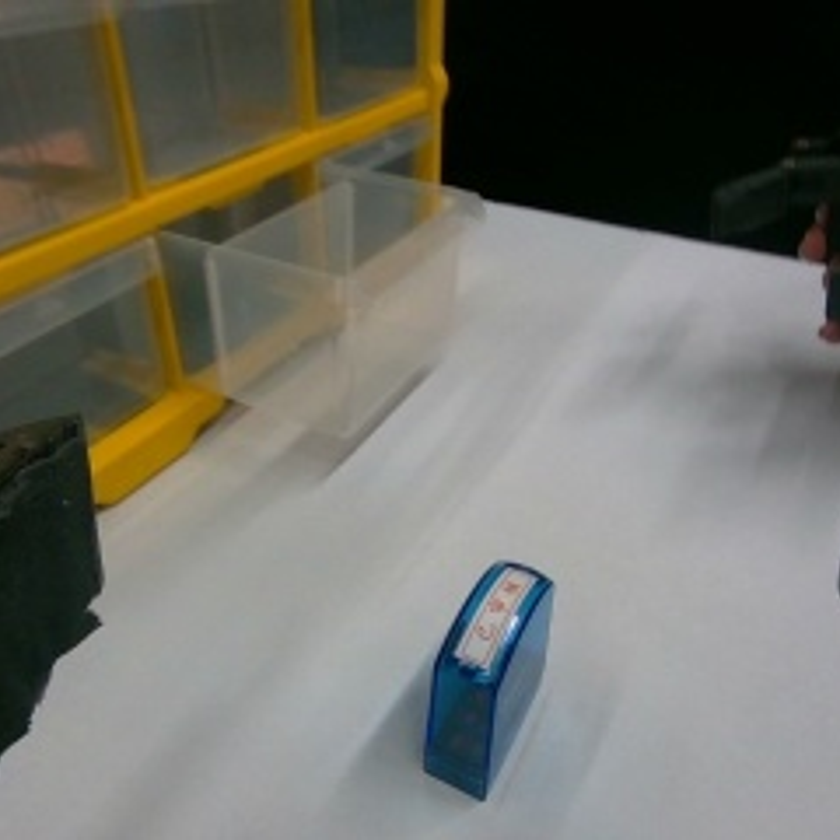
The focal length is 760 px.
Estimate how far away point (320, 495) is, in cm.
34.9
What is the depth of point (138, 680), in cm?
26.7
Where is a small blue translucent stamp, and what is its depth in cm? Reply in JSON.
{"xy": [495, 652], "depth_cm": 20.8}
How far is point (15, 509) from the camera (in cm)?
7.5
